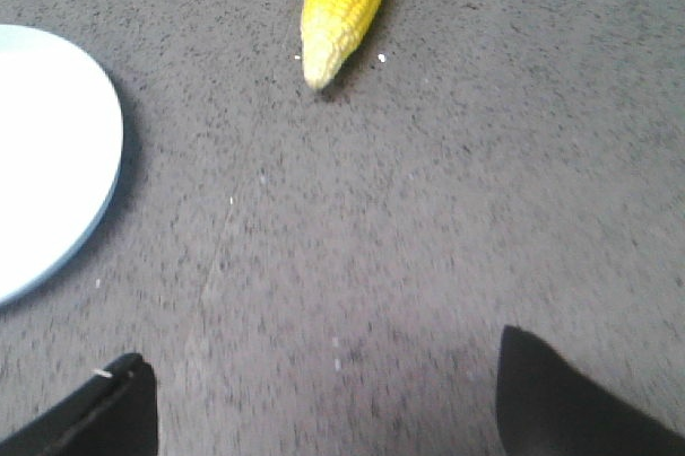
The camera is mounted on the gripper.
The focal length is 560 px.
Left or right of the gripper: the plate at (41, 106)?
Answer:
left
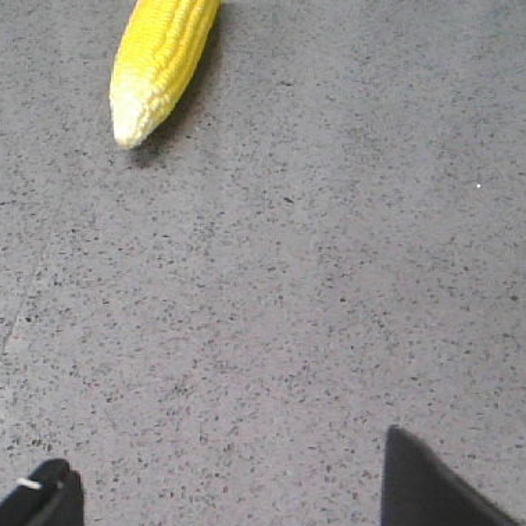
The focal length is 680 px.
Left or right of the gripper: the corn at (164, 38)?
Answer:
left
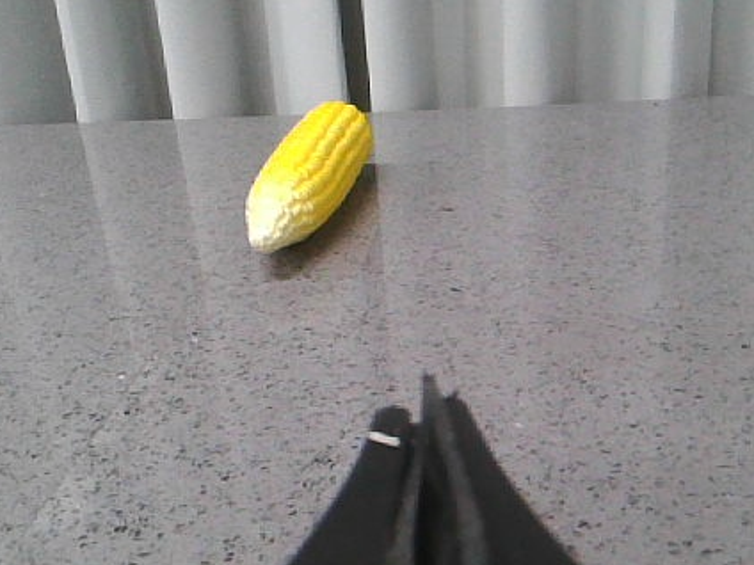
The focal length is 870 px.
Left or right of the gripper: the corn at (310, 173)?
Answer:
left
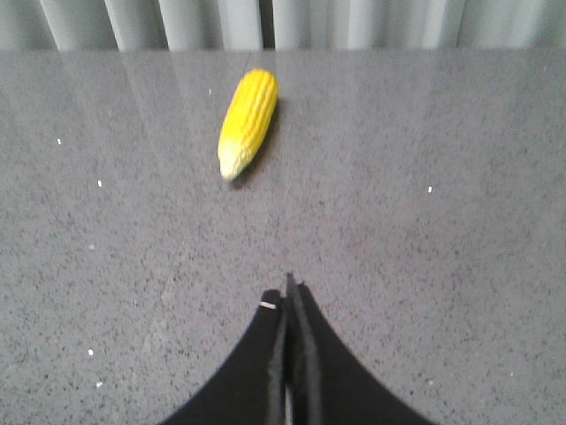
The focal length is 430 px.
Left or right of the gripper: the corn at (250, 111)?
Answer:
left
